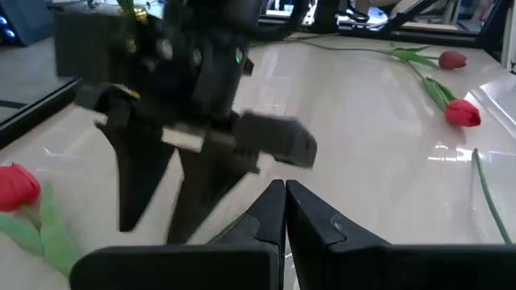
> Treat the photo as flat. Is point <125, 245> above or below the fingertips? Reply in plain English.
In the photo, point <125, 245> is below the fingertips.
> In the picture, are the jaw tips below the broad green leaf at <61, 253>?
No.
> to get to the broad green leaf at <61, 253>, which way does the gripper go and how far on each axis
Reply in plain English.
To get to the broad green leaf at <61, 253>: 171 mm left, 96 mm down and 69 mm forward.
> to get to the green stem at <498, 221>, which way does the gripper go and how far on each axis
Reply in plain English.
To get to the green stem at <498, 221>: 220 mm right, 98 mm down and 115 mm forward.
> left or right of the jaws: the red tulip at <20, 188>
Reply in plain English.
Left!
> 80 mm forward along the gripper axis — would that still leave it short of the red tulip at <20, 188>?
Yes.
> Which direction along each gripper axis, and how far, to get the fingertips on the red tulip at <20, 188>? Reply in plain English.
Measured from the fingertips in the gripper frame, the red tulip at <20, 188> lies 227 mm left, 60 mm down and 109 mm forward.
